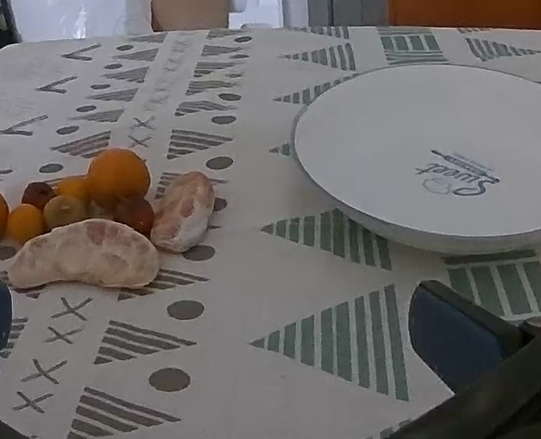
Report the point-to-point distance between the empty white plate at <454, 157> and the surface at <88, 347>.
26.7 cm
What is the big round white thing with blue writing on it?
A plate
What's the camera's distance to the empty white plate at <454, 157>?
41.6 cm
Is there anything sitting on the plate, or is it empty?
It's empty
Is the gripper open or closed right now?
Open
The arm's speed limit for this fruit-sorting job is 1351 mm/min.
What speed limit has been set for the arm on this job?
1351 mm/min
